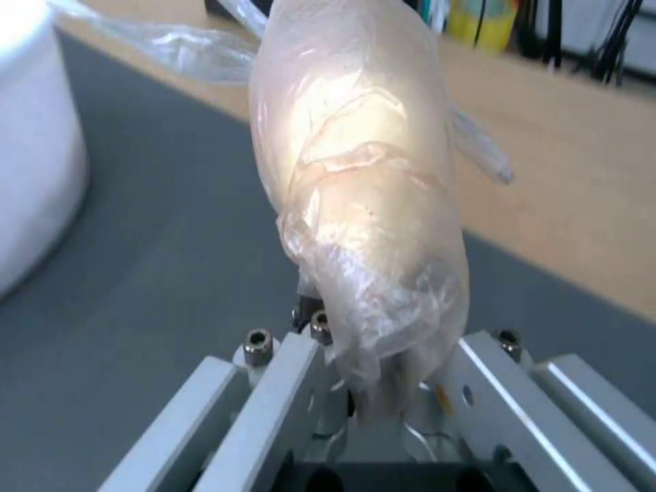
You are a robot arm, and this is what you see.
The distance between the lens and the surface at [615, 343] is 20.5 centimetres.
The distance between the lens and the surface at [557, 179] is 28.2 centimetres.
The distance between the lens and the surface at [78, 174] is 23.3 centimetres.
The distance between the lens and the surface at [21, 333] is 18.8 centimetres.
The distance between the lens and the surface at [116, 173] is 25.2 centimetres.
